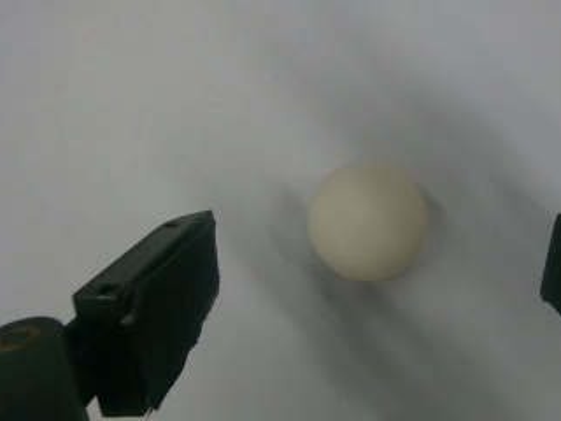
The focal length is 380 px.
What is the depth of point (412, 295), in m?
0.15
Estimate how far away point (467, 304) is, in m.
0.15
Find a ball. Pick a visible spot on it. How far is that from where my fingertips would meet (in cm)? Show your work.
Where the fingertips would meet: pixel (371, 239), depth ≈ 11.2 cm
Ball: pixel (369, 221), depth ≈ 11.7 cm
Ahead = object depth − fingertip depth = 11.7 − 11.2 = 0.5 cm
Right of the fingertips ≈ 0.0 cm
Down from the fingertips ≈ -0.5 cm
Total distance = √(ahead² + right² + down²) = √(0.5² + 0.0² + (-0.5)²) = 0.7 cm
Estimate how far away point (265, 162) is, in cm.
15.4
